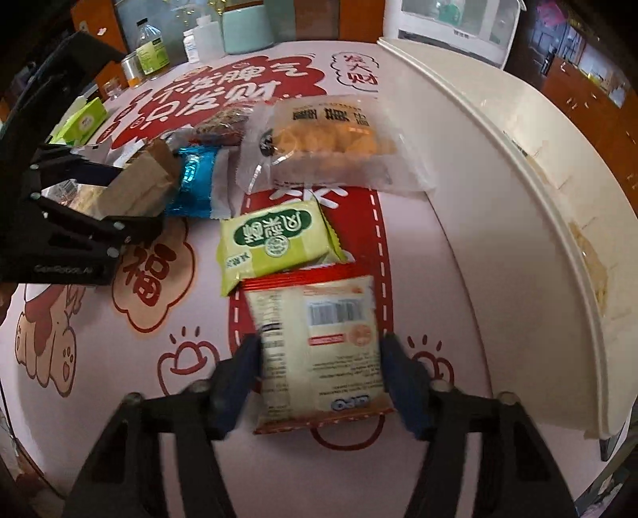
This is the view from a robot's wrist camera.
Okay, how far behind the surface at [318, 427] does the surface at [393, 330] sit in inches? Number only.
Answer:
0.8
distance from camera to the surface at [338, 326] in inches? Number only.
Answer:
4.6
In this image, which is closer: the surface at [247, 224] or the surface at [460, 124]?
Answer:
surface at [460, 124]
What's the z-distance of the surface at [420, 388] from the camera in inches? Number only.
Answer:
2.9
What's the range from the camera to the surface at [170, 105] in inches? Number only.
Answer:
10.1
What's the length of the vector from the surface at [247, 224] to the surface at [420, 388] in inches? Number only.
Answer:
4.8
